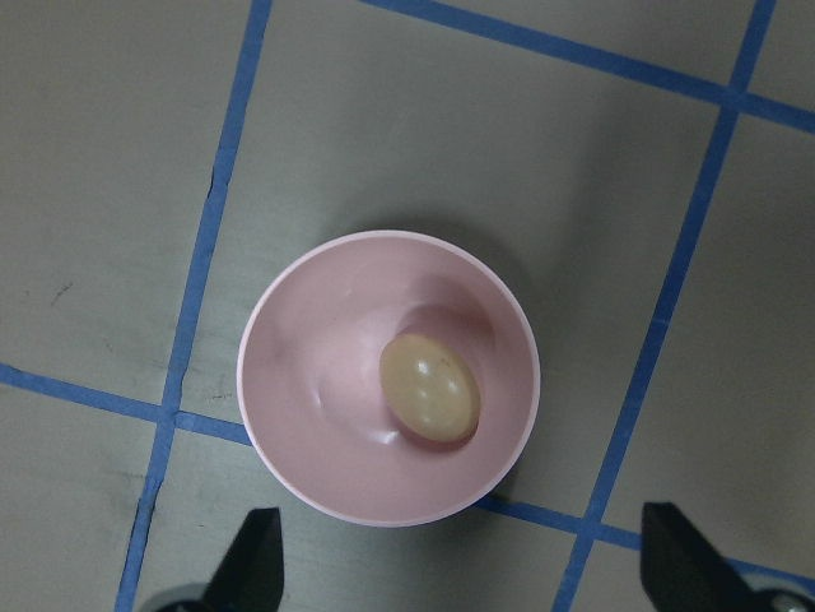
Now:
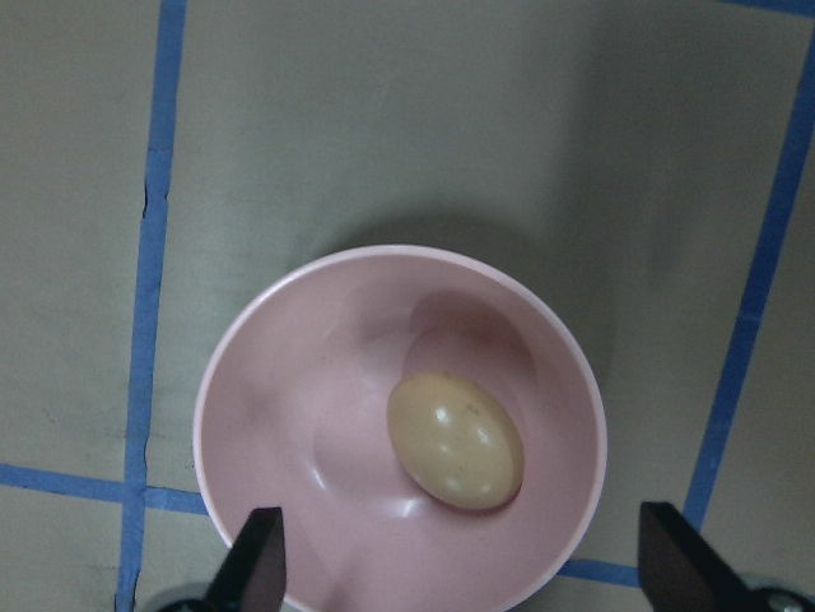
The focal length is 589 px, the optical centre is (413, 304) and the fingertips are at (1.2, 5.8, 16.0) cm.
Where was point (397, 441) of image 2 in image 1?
[385, 384]
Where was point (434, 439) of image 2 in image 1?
[414, 383]
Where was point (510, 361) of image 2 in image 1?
[477, 333]
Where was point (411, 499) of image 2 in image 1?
[390, 434]
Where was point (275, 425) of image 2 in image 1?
[292, 365]
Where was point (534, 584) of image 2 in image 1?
[470, 498]
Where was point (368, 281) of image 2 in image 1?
[378, 258]
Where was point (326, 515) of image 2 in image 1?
[324, 438]
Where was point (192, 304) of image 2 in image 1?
[237, 268]
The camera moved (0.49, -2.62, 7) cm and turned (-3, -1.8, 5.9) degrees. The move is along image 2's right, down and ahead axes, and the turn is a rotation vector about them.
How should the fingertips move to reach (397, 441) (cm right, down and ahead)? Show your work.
Match in image 1: (385, 384)
Lens distortion: small
Corrected for the turn = (385, 384) rotated by (3, 1.8, -5.9) degrees = (410, 354)
Shift in y = 354 - 441 = -87 px
Pixels from centre = 354 - 304 = 50 px
Depth = (focal length * move down - pixels from centre * move ahead) / shift = (589 * (-2.62) - 50 * 7) / (-87) = (-1543.18 - 350) / (-87) = -1893.18 / (-87) = 21.8 cm
Right of the camera = (x - centre x) * depth / focal length = (397 - 413) * 21.8 / 589 = -0.6 cm
Down from the camera = (y - centre y) * depth / focal length = (441 - 304) * 21.8 / 589 = 5.1 cm
From the fingertips = (right, down, depth) - fingertips = (-0.6, 5.1, 21.8) - (1.2, 5.8, 16.0) = (-1.8, -0.7, 5.8) cm
Would closing now pinch that exact spot? no
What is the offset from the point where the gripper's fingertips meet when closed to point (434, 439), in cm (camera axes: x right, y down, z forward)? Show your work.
Match in image 1: (414, 383)
Lens distortion: small
Corrected for the turn = (414, 383) rotated by (3, 1.8, -5.9) degrees = (439, 350)
Shift in y = 350 - 439 = -89 px
Pixels from centre = 350 - 304 = 46 px
Depth = (focal length * move down - pixels from centre * move ahead) / shift = (589 * (-2.62) - 46 * 7) / (-89) = (-1543.18 - 322) / (-89) = -1865.18 / (-89) = 21.0 cm
Right of the camera = (x - centre x) * depth / focal length = (434 - 413) * 21.0 / 589 = 0.7 cm
Down from the camera = (y - centre y) * depth / focal length = (439 - 304) * 21.0 / 589 = 4.8 cm
From the fingertips = (right, down, depth) - fingertips = (0.7, 4.8, 21.0) - (1.2, 5.8, 16.0) = (-0.5, -1.0, 5.0) cm
Would closing now pinch that exact spot? no
